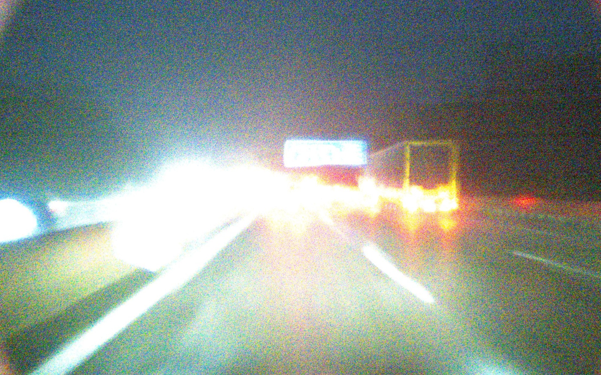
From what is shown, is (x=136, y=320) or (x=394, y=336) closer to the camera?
(x=394, y=336)

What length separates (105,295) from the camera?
7.51m

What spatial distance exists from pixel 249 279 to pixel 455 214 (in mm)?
19322

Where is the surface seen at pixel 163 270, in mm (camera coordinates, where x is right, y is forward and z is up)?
(-2442, 9257, -1420)

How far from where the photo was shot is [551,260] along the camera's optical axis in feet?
37.1

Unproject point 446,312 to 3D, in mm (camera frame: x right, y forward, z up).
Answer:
(1813, 6442, -1485)

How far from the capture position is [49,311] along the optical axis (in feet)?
19.8

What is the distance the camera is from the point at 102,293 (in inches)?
298

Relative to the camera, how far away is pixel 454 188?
85.5ft

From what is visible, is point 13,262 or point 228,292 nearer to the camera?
point 13,262

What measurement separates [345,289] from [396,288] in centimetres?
81

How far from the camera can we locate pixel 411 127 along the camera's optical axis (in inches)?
1021

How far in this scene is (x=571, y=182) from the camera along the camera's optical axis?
112 feet

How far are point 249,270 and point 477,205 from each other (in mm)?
19051

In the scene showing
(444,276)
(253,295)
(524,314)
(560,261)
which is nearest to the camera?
(524,314)

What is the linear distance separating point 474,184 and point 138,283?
20993mm

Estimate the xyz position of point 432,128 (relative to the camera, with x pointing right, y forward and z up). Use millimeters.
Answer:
(6631, 25940, 2817)

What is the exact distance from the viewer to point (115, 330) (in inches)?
219

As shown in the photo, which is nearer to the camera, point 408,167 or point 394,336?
point 394,336

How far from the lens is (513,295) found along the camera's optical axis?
750cm

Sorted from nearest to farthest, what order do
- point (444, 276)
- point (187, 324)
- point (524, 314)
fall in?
1. point (187, 324)
2. point (524, 314)
3. point (444, 276)

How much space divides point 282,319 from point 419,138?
69.5 feet

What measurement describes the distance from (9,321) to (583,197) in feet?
106
